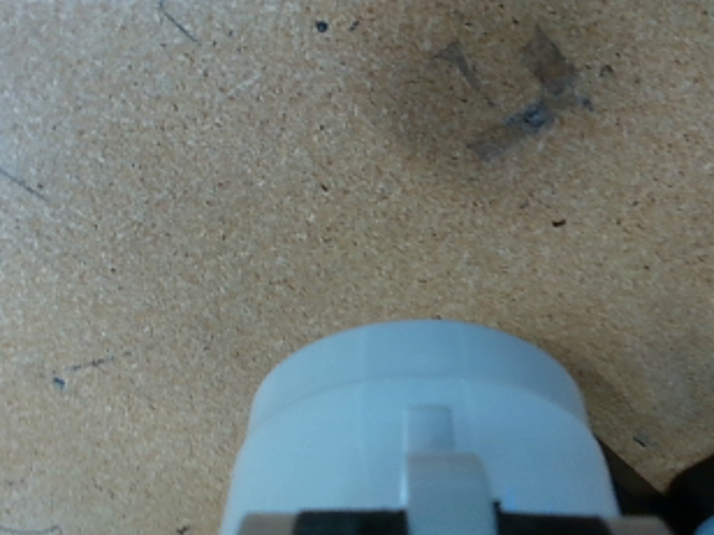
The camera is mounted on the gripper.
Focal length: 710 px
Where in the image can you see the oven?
I can't tell, because I don't see any oven.
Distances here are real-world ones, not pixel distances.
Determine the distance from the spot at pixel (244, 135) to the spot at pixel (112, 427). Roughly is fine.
17 centimeters
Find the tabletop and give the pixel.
(219, 177)
